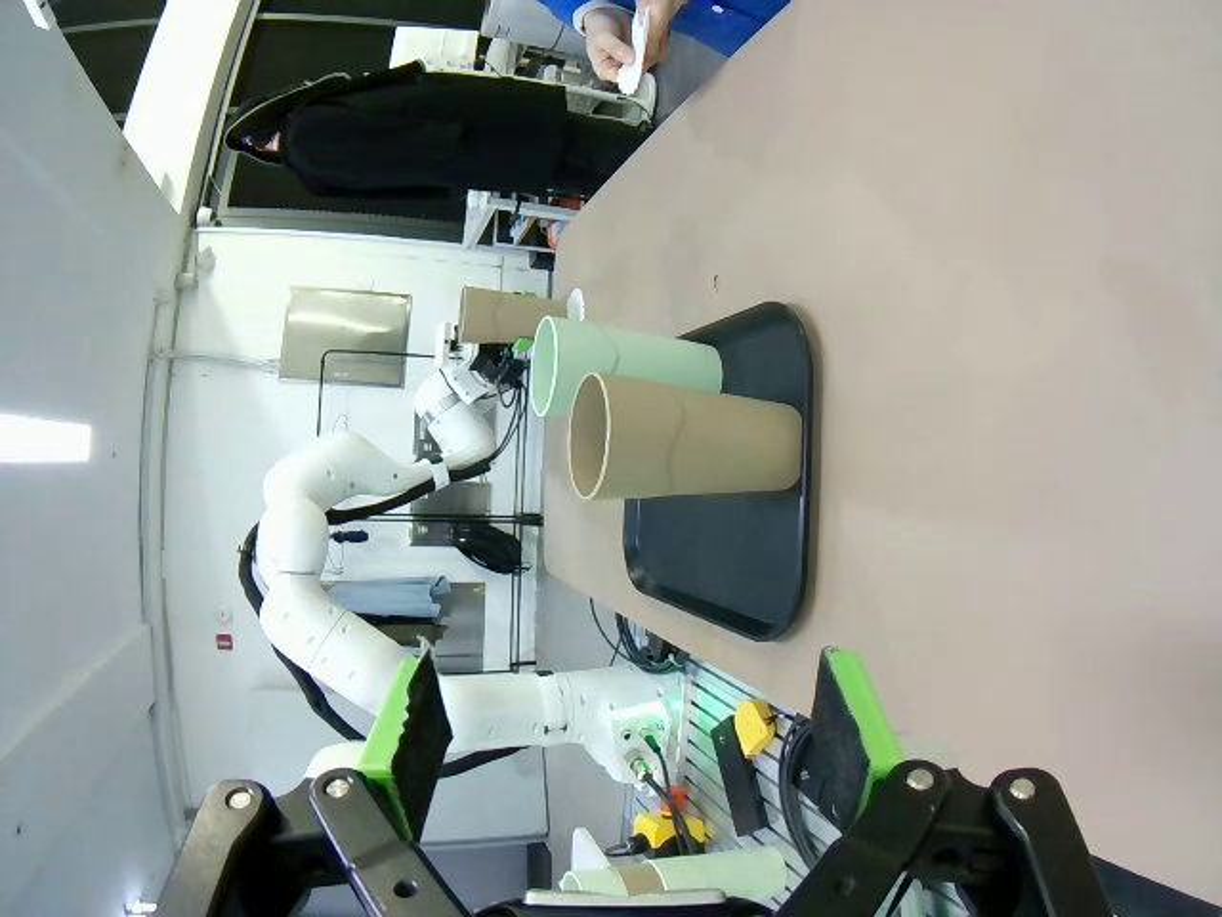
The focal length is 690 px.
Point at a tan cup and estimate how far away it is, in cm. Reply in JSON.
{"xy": [642, 438], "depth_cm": 43.1}
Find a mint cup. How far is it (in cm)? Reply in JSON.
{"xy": [569, 348], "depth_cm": 54.4}
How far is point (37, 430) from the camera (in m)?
2.099
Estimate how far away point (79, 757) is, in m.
2.307
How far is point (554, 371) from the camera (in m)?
0.544
